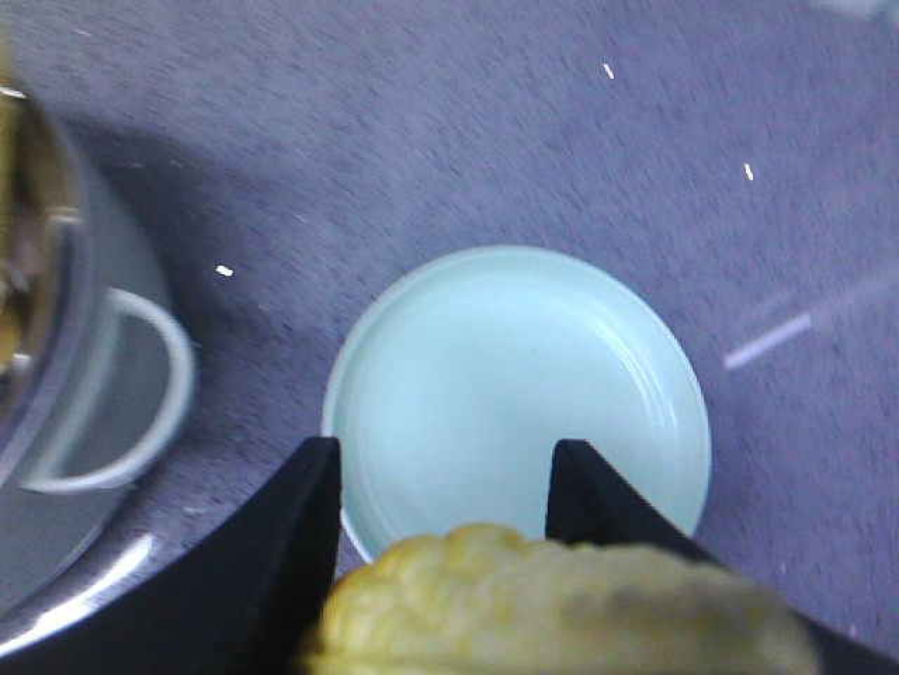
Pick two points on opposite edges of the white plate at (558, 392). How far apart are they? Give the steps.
True size ≈ 19.8 cm
Edges: (324, 411), (696, 382)
Size in the image = √((696 - 324)² + (411 - 382)²) = 373 px
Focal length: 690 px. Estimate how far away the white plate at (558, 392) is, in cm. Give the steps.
Distance = focal length × true size / size in the image = 690 × 19.8 / 373 = 36.6 cm
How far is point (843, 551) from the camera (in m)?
0.39
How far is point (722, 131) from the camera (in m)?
0.47
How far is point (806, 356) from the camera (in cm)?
42.6
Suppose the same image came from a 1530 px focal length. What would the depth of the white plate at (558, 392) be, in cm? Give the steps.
Distance = focal length × true size / size in the image = 1530 × 19.8 / 373 = 81.2 cm
